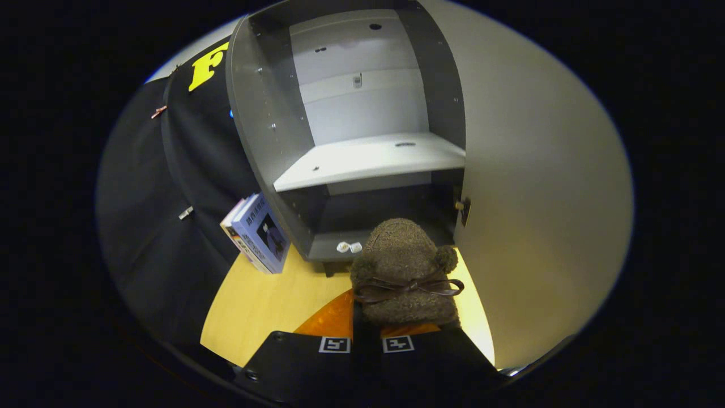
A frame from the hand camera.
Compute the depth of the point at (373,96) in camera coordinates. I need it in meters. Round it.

0.40 m.

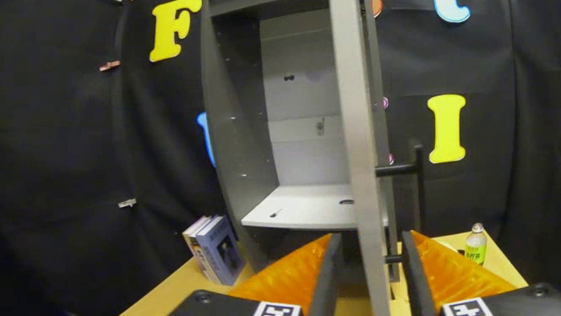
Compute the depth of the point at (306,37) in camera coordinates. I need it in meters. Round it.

0.75 m.

